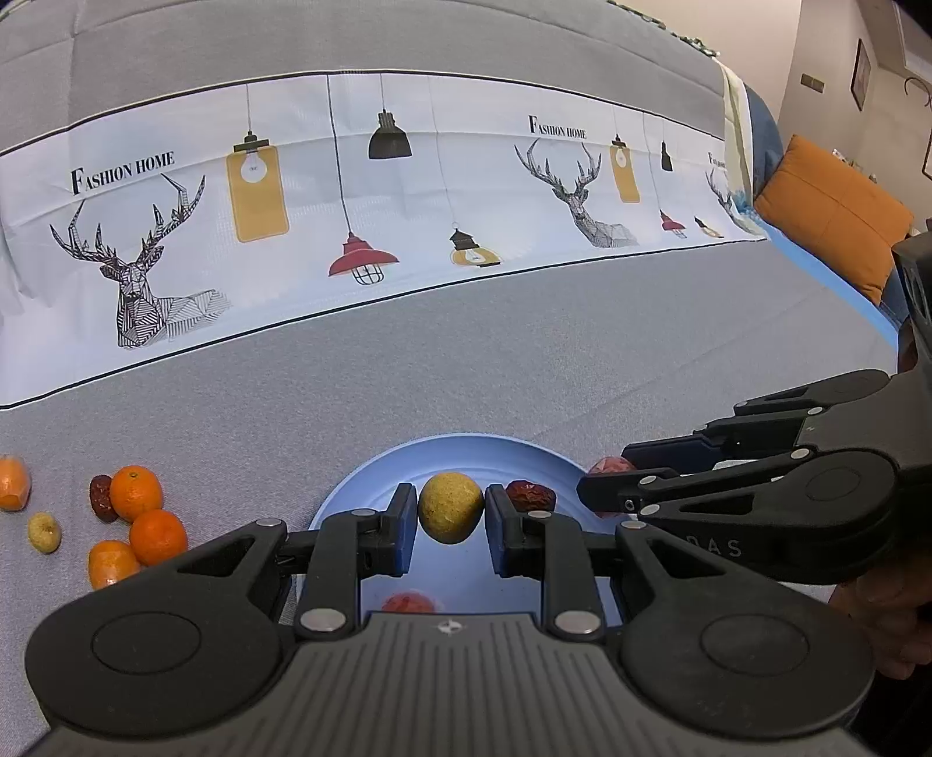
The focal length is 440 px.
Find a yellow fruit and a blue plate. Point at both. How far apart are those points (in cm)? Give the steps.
Yellow fruit: pixel (451, 500), depth ≈ 14.5 cm
Blue plate: pixel (458, 576), depth ≈ 23.2 cm
Difference across the image ≈ 6.9 cm
Depth difference = 23.2 - 14.5 = 8.7 cm
Straight-line distance = sqrt(difference across the image^2 + depth difference^2) = sqrt(6.9^2 + 8.7^2) = 11.1 cm
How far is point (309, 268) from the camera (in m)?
0.433
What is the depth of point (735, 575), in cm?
6.3
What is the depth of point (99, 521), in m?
0.207
